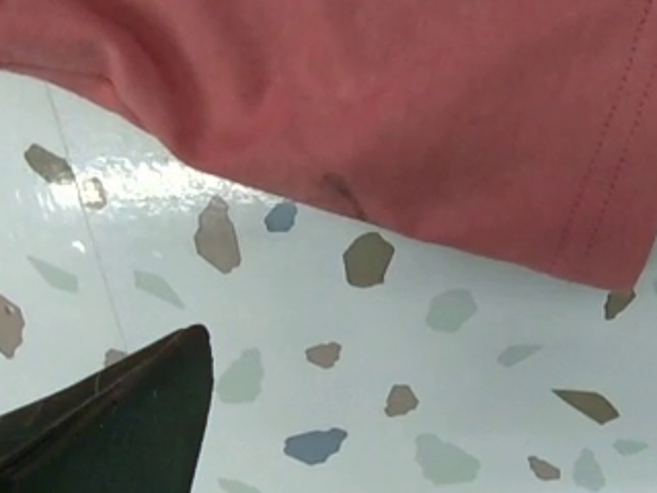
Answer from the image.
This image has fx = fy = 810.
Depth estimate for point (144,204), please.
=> 21.5cm
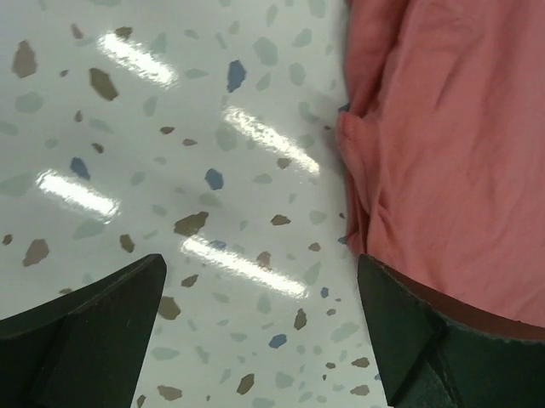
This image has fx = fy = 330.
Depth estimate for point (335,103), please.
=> 25.2cm
